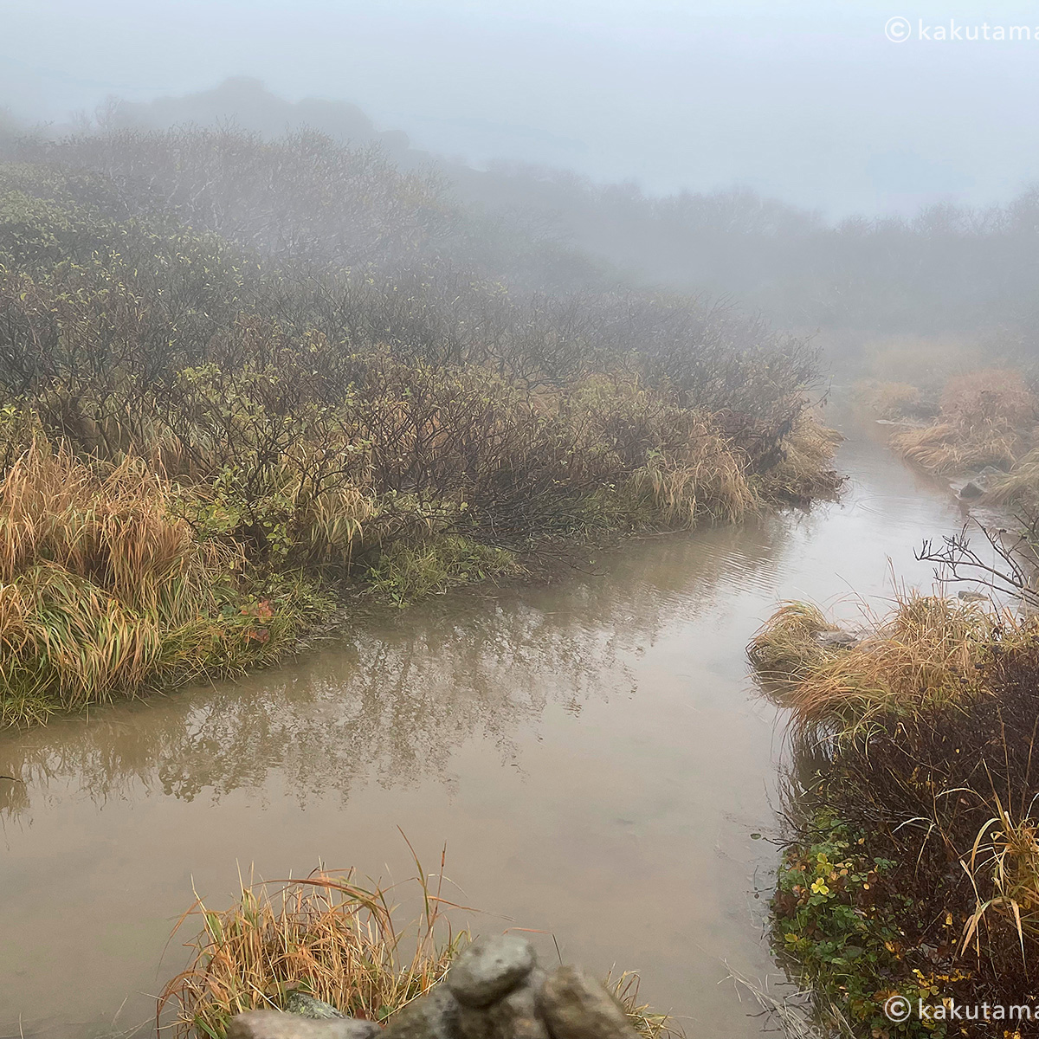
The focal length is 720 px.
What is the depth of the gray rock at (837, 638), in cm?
559.4
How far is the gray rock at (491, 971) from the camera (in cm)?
189.1
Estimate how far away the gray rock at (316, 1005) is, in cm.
226.7
